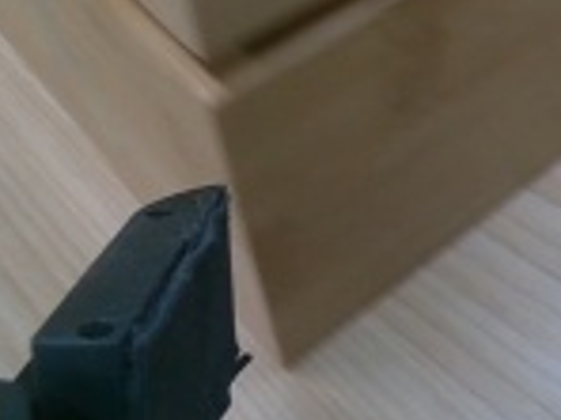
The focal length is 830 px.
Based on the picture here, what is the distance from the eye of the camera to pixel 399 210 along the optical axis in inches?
5.63

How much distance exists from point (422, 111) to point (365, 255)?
3.1 centimetres

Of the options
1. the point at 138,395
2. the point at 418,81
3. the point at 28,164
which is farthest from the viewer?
the point at 28,164

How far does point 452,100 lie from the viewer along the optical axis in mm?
130

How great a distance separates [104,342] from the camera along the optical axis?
0.067 m

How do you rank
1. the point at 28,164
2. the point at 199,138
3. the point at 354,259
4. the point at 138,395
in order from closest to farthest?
the point at 138,395
the point at 199,138
the point at 354,259
the point at 28,164

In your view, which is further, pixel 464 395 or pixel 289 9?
pixel 464 395

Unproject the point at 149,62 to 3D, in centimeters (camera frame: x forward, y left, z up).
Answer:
(11.3, 1.7, 2.0)

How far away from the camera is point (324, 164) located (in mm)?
121

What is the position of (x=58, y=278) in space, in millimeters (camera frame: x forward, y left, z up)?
(172, 43, -13)

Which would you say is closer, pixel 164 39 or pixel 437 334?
pixel 164 39

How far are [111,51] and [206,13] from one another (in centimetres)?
4.1

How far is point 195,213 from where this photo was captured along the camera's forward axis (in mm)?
90

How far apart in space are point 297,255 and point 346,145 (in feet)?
0.070

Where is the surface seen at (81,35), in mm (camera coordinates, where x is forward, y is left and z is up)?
(142, 32, 29)

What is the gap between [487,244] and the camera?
16.5 centimetres

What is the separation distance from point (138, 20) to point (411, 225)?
0.211 feet

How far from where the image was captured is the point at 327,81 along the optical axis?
10.9 cm

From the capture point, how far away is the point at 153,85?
0.118 m

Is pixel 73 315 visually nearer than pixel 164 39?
Yes

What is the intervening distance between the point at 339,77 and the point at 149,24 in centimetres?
2.5

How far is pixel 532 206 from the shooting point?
0.552 feet

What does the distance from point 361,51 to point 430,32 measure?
0.52 inches
